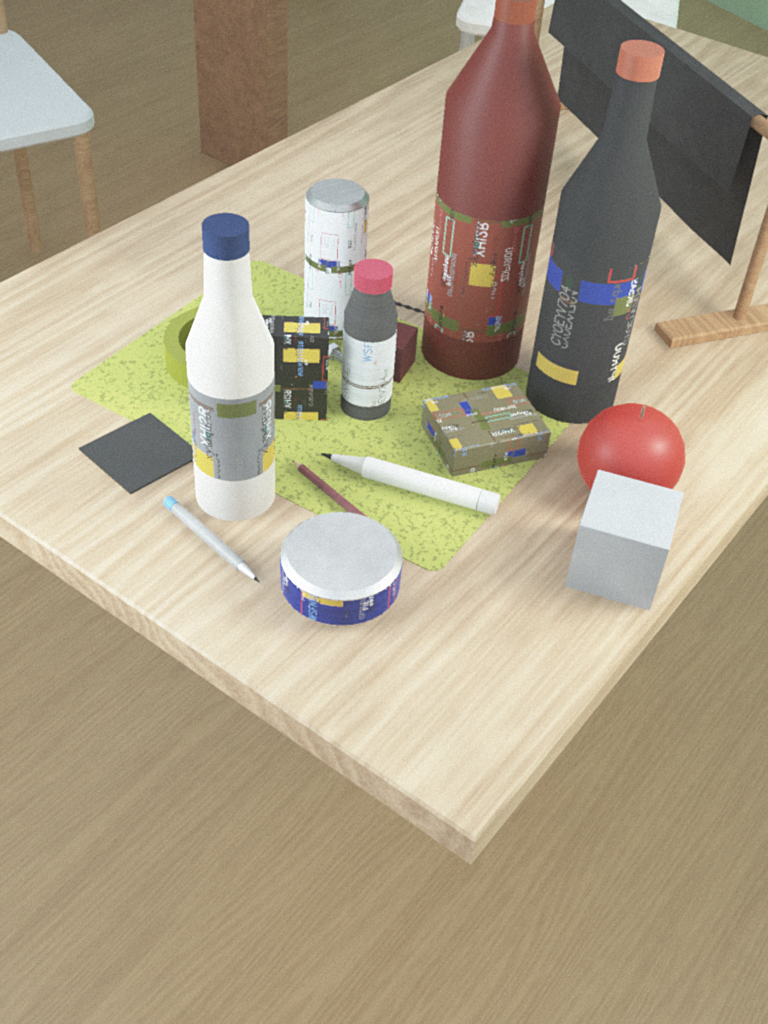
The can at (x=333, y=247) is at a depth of 99 centimeters.
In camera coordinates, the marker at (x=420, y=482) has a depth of 90 centimeters.
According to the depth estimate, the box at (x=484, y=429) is 93 centimeters from the camera.
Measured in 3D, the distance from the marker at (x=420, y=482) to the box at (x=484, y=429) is 7 centimeters.
